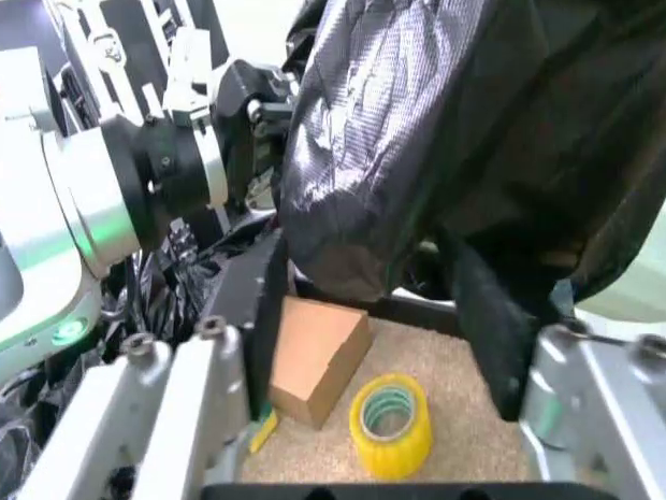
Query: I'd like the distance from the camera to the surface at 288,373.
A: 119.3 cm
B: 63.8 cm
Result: B: 63.8 cm
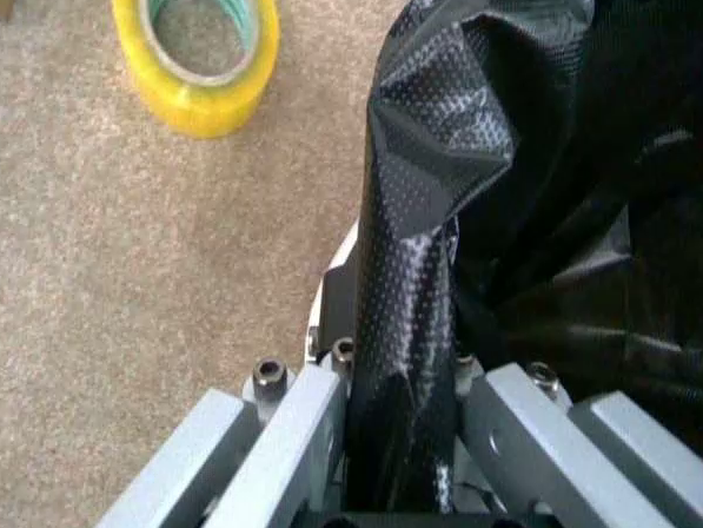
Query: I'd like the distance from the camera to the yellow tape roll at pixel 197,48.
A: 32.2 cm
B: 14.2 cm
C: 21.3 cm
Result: A: 32.2 cm
